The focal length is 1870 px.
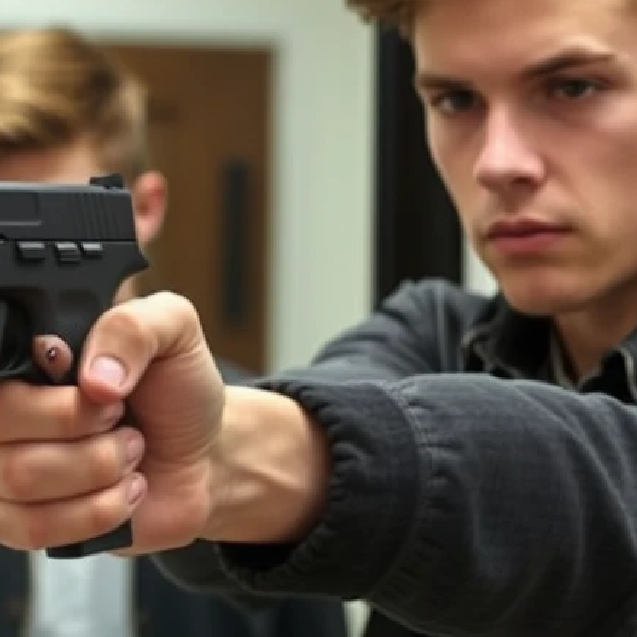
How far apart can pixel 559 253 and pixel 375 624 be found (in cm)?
24

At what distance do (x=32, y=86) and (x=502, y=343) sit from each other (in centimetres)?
49

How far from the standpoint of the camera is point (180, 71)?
1535 mm

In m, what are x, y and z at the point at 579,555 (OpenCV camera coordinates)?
(0.10, 0.09, 0.72)

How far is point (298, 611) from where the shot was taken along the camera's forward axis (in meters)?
1.43

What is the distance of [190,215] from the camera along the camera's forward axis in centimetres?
153

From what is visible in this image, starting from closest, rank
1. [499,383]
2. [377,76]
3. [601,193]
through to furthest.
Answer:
[499,383] < [601,193] < [377,76]

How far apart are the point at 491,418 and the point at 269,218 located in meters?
0.82

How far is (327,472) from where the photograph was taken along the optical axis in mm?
696

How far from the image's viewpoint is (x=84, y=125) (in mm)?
1424

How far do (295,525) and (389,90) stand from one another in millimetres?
747

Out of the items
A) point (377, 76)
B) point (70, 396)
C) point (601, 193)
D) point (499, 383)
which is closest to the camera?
point (70, 396)

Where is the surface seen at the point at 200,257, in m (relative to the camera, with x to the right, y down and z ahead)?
(-0.10, -0.05, 1.53)

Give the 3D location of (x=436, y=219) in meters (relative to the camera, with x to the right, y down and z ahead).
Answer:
(0.09, -0.07, 1.40)

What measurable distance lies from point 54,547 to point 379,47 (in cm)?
82

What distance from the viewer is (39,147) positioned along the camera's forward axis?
54.6 inches

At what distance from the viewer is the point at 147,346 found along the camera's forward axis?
2.11ft

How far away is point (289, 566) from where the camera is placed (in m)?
0.70

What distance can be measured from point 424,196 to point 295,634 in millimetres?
348

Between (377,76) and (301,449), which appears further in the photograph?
(377,76)

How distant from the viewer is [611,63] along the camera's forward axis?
3.36ft

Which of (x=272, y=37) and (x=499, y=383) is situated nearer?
(x=499, y=383)
